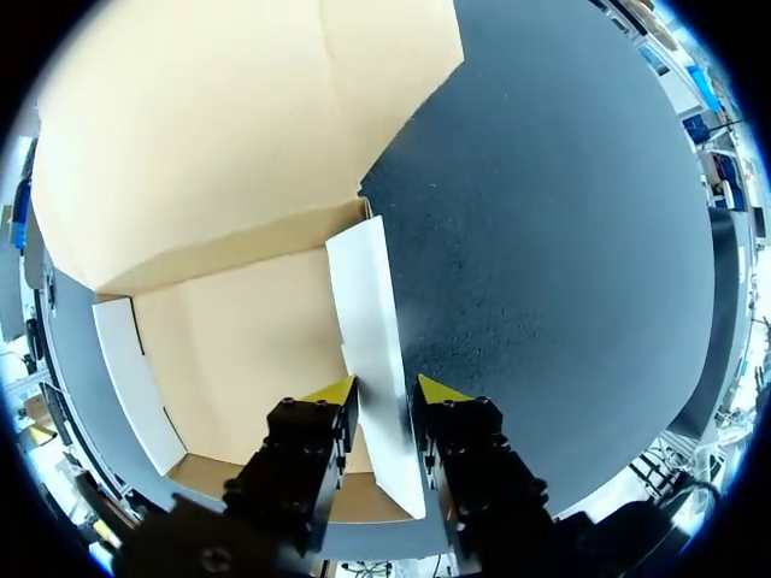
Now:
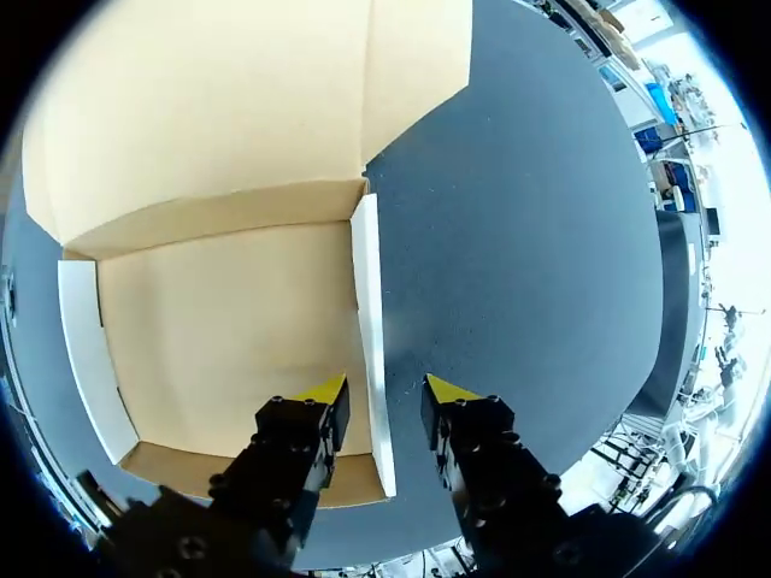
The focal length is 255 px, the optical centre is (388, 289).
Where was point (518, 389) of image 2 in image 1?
[548, 404]
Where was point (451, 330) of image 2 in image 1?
[470, 340]
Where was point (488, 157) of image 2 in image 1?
[510, 140]
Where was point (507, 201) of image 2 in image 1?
[536, 190]
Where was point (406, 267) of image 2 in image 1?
[417, 272]
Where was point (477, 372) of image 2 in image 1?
[500, 385]
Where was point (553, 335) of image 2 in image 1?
[592, 344]
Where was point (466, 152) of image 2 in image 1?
[484, 137]
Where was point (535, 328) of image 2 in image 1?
[571, 336]
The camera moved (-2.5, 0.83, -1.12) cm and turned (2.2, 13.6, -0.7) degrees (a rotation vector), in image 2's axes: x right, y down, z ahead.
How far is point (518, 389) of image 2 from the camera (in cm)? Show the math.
In image 1: (548, 404)
Lens distortion: too large to triangulate
Depth ≈ 15.8 cm
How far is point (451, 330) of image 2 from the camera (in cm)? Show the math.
In image 1: (470, 340)
Lens distortion: small
Corrected for the turn = (470, 340) rotated by (-2.2, -13.6, 0.7) degrees = (407, 348)
Parallax in x = 407 - 451 = -44 px
Pixels from centre = 407 - 388 = 19 px
Depth = (focal length * move right - pixels from centre * move ahead) / parallax = (255 * (-2.5) - 19 * (-1.12)) / (-44) = (-637.5 - (-21.28)) / (-44) = -616.22 / (-44) = 14.0 cm
